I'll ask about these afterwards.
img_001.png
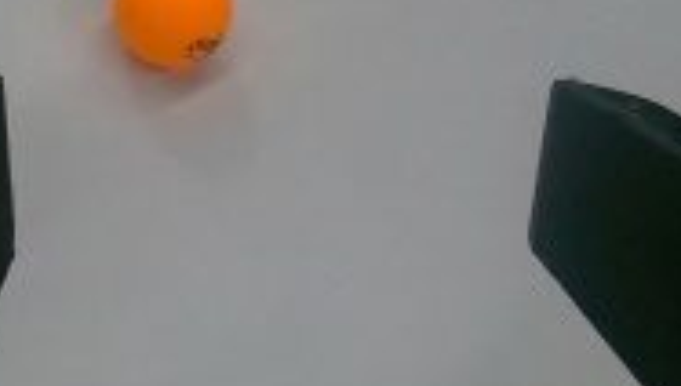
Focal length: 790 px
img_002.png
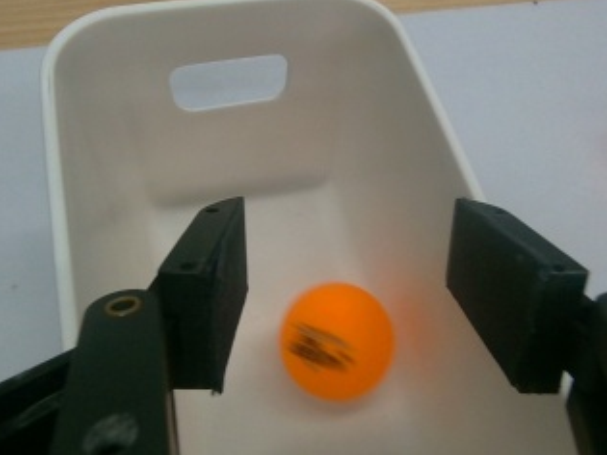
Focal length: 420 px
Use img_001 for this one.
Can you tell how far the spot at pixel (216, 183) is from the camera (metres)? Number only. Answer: 0.258
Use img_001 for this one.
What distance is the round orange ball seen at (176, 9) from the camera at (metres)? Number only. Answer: 0.243
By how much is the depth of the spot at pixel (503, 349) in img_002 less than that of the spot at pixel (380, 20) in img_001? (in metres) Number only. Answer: 0.239
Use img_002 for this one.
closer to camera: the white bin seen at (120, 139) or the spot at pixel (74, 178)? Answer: spot at pixel (74, 178)
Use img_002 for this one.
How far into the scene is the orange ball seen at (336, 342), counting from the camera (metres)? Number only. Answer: 0.147
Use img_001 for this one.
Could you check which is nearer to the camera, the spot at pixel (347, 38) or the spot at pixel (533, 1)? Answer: spot at pixel (347, 38)
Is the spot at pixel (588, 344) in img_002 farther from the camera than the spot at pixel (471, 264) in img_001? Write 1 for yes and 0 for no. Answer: 0
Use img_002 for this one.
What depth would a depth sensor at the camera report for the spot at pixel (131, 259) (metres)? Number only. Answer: 0.160
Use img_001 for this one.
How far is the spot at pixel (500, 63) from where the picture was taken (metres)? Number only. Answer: 0.330
